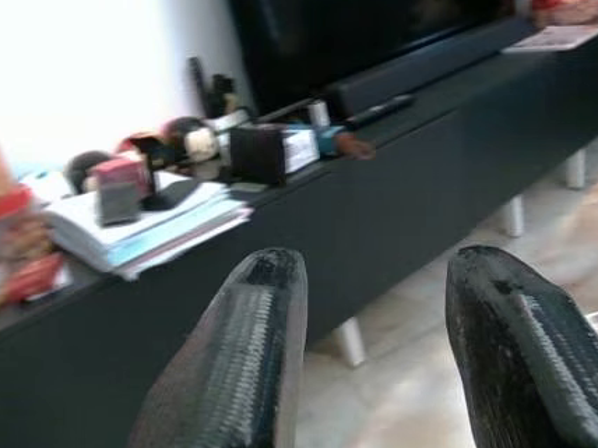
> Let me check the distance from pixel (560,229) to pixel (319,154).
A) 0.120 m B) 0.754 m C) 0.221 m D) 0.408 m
B
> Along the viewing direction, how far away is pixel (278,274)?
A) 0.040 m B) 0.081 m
B
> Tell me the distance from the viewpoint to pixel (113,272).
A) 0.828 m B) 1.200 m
A
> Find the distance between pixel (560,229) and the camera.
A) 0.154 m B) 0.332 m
B
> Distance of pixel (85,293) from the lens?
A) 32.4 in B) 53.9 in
A
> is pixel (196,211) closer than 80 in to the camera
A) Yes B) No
A
